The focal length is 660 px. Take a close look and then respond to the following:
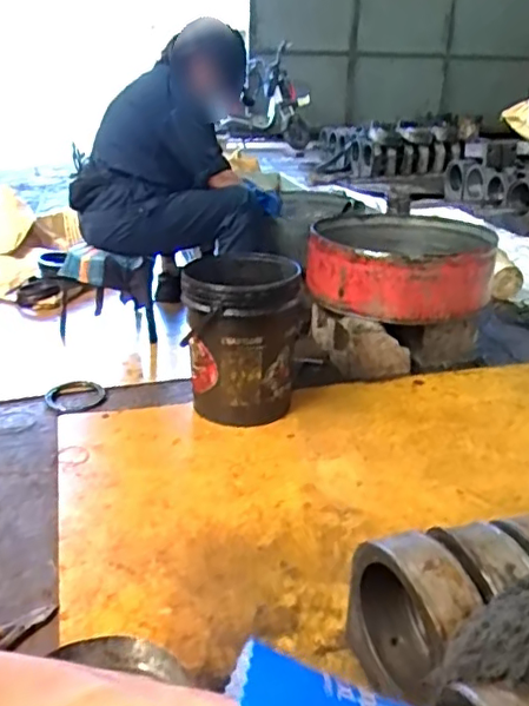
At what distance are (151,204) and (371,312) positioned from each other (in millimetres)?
777

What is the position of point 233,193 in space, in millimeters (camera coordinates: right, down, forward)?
(-104, -538, 2199)

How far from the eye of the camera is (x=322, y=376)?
2.08 m

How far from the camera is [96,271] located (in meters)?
2.18

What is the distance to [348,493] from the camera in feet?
4.88

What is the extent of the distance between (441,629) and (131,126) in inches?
69.45

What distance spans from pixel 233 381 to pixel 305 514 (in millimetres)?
417

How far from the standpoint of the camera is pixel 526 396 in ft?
6.42

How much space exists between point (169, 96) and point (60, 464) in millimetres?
1176

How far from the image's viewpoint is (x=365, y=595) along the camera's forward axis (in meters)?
1.06

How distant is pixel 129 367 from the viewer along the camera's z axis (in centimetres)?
225.5

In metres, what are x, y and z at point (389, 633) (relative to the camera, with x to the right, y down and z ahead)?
(0.192, 0.432, 1.037)

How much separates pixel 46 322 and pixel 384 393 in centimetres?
142.9

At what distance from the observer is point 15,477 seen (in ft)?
4.95

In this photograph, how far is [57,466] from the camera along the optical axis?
156.5 centimetres

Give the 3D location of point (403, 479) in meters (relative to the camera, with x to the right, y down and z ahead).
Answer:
(0.323, 0.293, 1.554)

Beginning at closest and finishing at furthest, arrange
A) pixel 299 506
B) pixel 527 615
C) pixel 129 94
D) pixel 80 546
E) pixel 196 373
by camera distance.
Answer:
1. pixel 527 615
2. pixel 80 546
3. pixel 299 506
4. pixel 196 373
5. pixel 129 94

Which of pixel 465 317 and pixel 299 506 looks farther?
pixel 465 317

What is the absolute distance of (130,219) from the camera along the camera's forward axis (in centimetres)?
209.5

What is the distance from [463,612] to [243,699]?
61.4 cm

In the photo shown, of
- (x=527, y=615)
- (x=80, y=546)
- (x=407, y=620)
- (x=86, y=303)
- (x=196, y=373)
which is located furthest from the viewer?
(x=86, y=303)

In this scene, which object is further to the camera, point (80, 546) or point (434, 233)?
point (434, 233)

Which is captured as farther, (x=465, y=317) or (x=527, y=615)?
(x=465, y=317)
